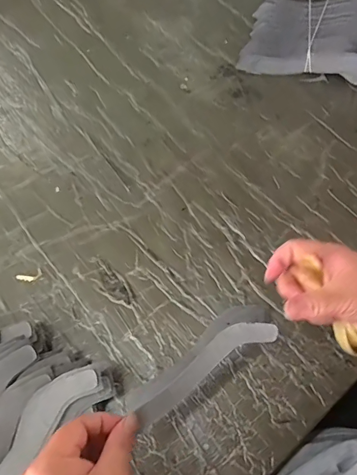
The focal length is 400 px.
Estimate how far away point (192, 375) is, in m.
0.328
